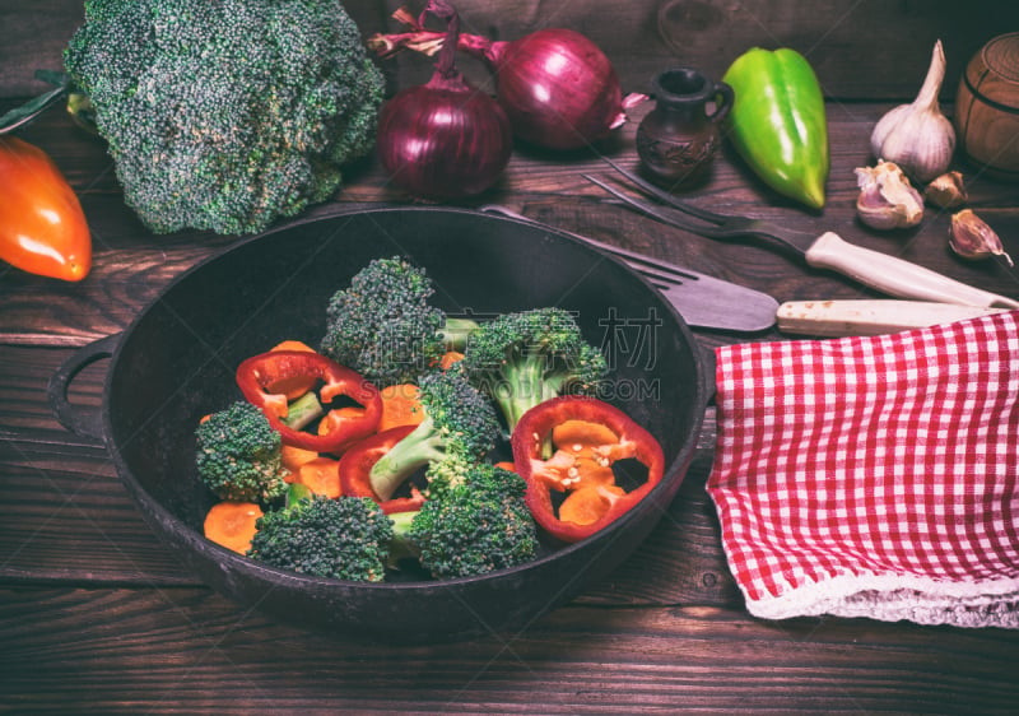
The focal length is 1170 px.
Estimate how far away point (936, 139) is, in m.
0.64
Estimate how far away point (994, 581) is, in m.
0.47
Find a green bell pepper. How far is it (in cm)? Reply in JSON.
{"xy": [780, 122], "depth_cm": 65.1}
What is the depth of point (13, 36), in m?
0.72
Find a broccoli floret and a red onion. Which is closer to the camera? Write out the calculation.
Broccoli floret: pixel (390, 324), depth: about 53.2 cm
Red onion: pixel (539, 82), depth: about 65.3 cm
Comparison: 53.2 < 65.3
Closer to the camera: broccoli floret
